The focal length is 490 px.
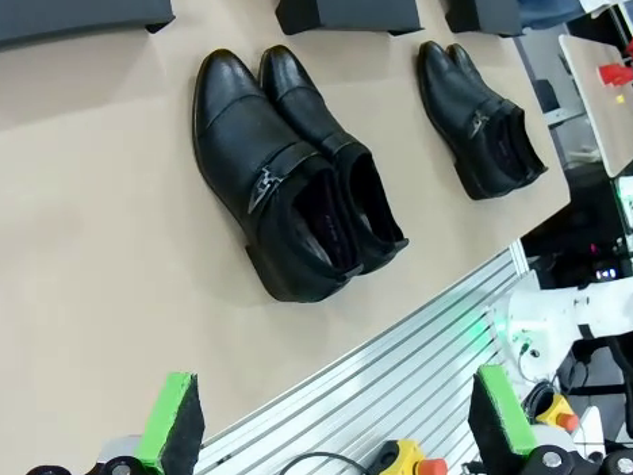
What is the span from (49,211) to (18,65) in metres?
0.143

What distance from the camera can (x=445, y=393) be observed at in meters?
0.854

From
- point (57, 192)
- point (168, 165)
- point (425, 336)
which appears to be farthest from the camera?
point (425, 336)

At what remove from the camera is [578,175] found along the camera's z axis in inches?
78.34

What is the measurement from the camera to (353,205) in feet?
1.577

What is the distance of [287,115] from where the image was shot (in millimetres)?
503

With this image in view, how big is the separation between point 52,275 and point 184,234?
13.3 cm

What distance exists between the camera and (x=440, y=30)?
0.830m

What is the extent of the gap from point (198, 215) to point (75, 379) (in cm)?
19.3

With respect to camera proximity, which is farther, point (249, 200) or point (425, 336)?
point (425, 336)

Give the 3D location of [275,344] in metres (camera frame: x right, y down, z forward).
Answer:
(-0.043, 0.109, 0.492)

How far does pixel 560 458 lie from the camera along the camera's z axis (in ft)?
0.319

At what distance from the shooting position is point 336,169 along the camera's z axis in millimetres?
453

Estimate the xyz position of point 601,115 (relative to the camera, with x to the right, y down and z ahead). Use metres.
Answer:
(1.153, -0.503, 1.724)

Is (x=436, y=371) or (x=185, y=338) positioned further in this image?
(x=436, y=371)

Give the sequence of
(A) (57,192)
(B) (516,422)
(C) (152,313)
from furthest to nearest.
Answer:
(C) (152,313)
(A) (57,192)
(B) (516,422)

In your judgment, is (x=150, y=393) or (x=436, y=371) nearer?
(x=150, y=393)

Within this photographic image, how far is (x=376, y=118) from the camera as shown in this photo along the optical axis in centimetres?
66.0

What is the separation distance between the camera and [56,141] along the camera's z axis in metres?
0.390

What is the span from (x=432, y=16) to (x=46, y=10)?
27.19 inches

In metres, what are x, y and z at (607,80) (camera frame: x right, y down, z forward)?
(1.313, -0.721, 1.874)

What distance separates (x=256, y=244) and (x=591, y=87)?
6.007 feet

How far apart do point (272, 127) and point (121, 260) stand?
18.7 centimetres
